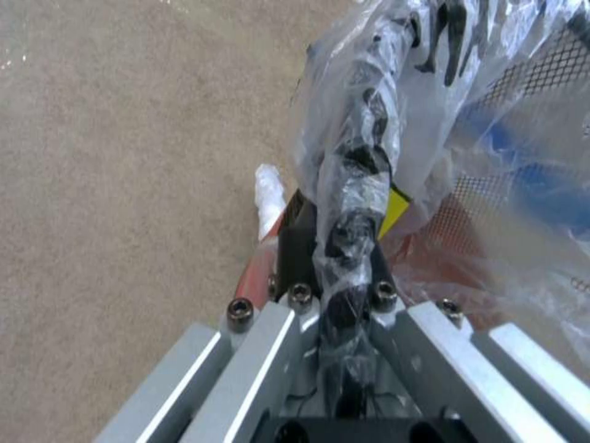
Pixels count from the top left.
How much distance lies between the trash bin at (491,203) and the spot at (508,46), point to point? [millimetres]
80 millimeters

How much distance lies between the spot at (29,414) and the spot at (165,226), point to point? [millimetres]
216 millimeters

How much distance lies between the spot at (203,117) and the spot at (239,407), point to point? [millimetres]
506 millimeters

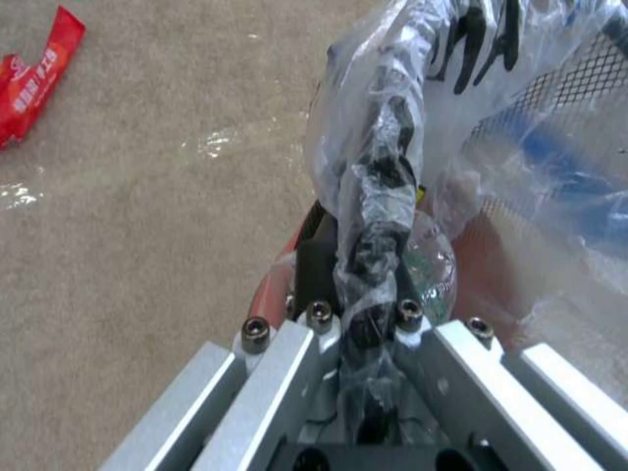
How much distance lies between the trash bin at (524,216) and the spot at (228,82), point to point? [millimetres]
552 millimeters

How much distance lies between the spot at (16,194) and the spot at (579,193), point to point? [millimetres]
603 millimeters

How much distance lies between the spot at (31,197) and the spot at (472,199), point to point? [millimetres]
541 millimeters

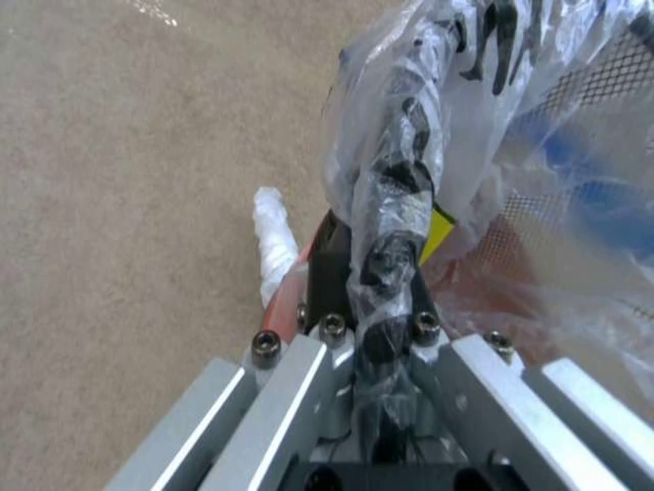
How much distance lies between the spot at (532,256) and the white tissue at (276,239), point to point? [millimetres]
303 millimeters

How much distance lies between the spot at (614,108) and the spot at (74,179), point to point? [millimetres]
538 millimeters

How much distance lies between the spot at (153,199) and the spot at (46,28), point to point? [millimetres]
257 millimeters

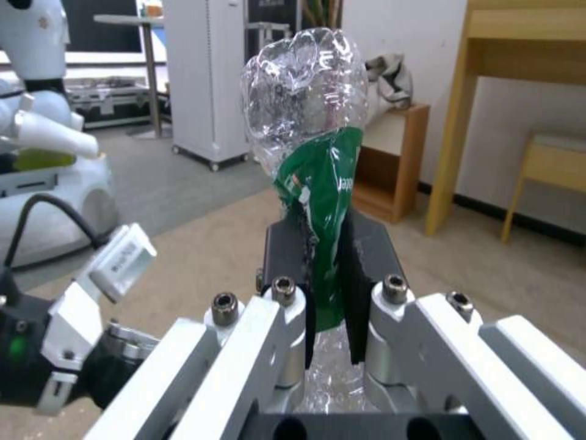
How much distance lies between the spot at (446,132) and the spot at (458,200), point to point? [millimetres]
548 millimeters

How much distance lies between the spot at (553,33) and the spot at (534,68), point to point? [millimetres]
316 millimeters

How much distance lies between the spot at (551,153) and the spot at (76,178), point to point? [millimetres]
2003 millimeters

